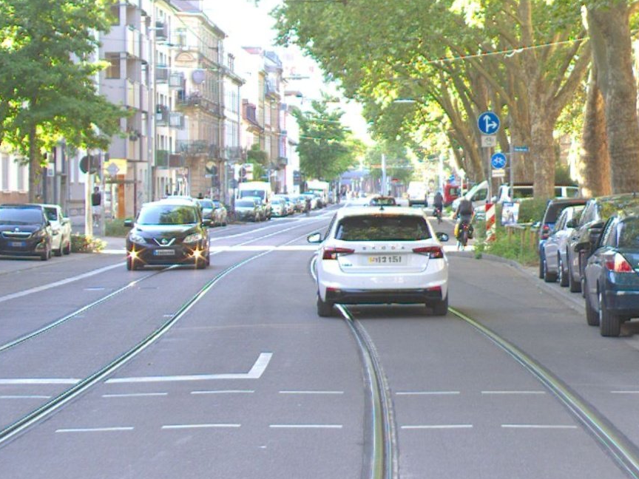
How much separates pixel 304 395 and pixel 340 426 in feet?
9.25

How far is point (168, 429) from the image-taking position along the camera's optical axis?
1689 cm

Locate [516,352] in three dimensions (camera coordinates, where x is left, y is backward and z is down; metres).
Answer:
(-1.97, -25.27, 1.12)

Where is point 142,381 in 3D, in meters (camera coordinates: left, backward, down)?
(1.50, -21.64, 1.19)

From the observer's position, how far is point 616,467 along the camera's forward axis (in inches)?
578

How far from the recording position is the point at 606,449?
15.5 meters

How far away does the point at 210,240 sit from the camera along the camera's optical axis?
185ft

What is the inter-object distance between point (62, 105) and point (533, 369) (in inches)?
2146

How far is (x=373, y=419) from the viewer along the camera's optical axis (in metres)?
17.7

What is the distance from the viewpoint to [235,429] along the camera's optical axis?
16802mm

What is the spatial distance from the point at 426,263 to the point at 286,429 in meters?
15.2

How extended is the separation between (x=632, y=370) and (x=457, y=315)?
32.3ft

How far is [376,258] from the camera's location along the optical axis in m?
32.1

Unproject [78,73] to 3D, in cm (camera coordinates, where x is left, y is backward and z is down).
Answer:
(708, -7494, -485)

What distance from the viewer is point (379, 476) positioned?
14.1 meters

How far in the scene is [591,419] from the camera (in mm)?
17702
